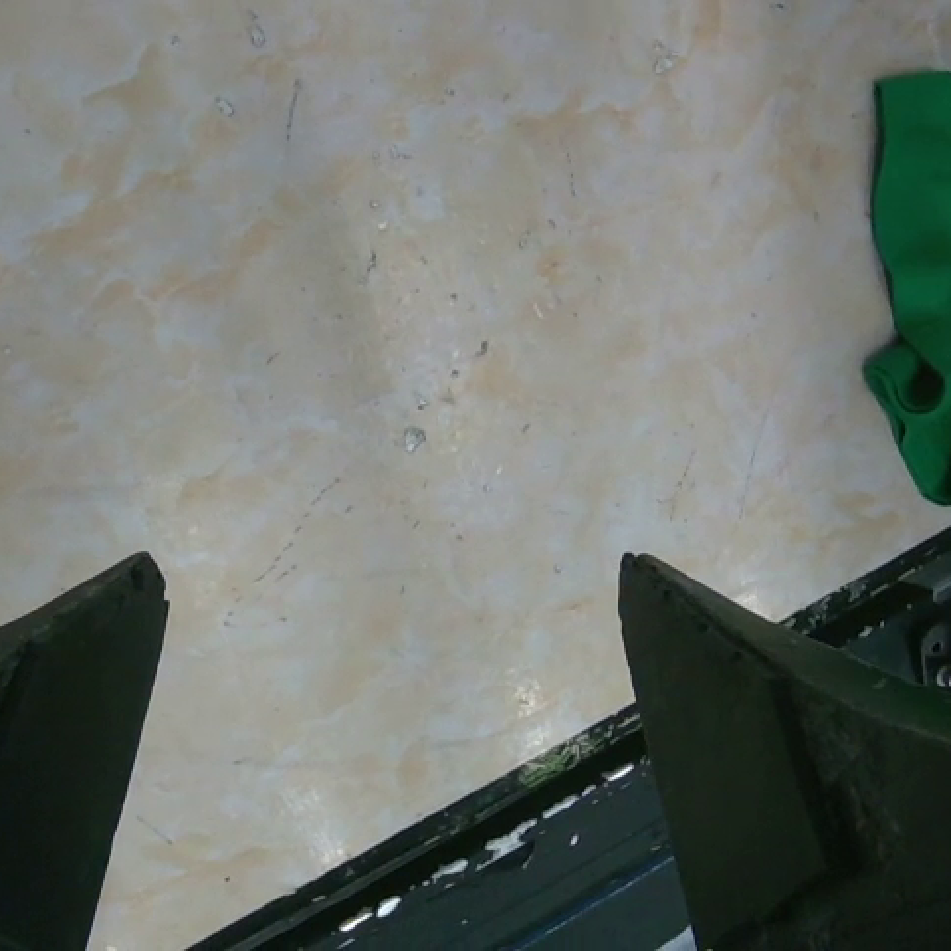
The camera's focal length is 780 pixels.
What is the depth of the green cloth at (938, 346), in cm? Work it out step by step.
True size ≈ 20.1 cm
Edge pixels: (938, 74), (938, 502)
Size in pixels = 502 - 74 = 428 px
Distance = focal length × true size / size in pixels = 780 × 20.1 / 428 = 36.6 cm
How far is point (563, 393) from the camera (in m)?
0.311
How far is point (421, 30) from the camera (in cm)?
25.8
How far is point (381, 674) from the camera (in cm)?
31.4
